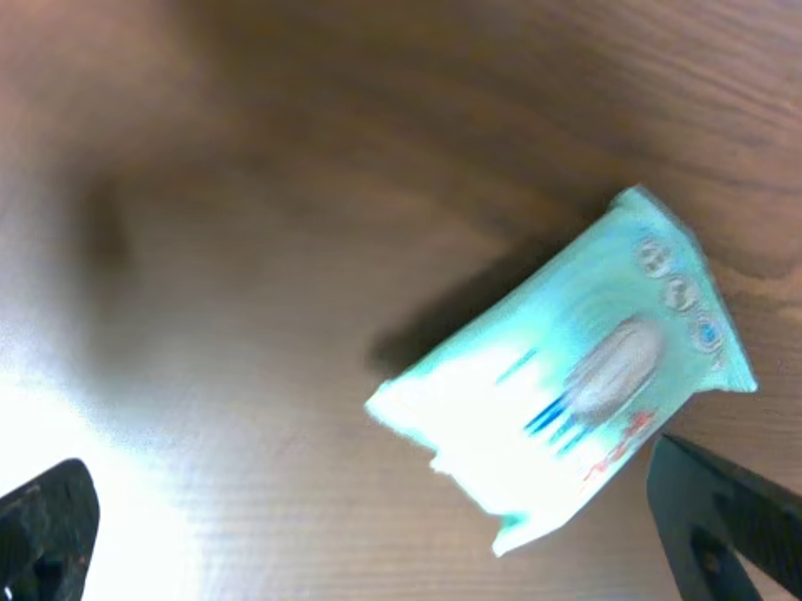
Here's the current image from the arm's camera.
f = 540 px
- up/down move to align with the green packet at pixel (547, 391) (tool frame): Down: 2.5 centimeters.
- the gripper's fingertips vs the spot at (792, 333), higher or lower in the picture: Lower.
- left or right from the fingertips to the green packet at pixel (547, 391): Right.
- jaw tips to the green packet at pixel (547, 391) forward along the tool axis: 7.0 centimeters.
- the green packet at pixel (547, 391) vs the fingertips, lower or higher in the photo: Higher.
